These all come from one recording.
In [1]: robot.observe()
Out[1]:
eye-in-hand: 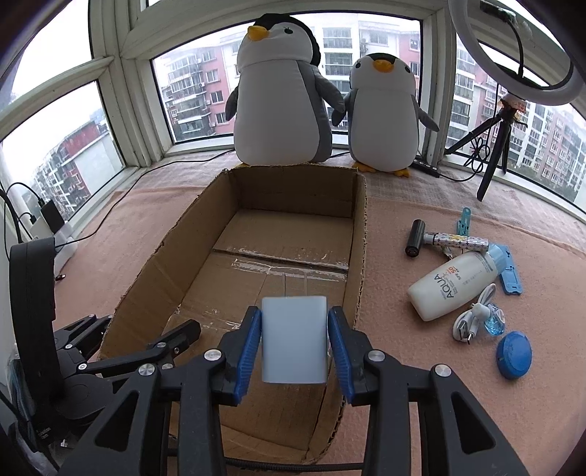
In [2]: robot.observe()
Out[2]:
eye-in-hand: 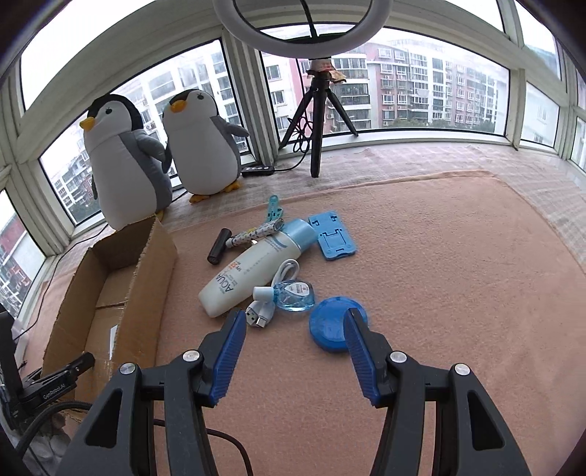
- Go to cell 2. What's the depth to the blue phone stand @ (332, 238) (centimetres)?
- 26.2 cm.
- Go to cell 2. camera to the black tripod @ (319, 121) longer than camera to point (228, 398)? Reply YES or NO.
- YES.
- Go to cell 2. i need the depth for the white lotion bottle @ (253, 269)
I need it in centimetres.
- 22.2 cm.
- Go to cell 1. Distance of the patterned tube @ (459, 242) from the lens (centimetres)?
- 19.9 cm.
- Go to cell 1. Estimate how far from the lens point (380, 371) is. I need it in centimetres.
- 6.8 cm.
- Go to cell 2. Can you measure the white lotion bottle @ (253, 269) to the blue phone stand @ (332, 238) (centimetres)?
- 10.0 cm.
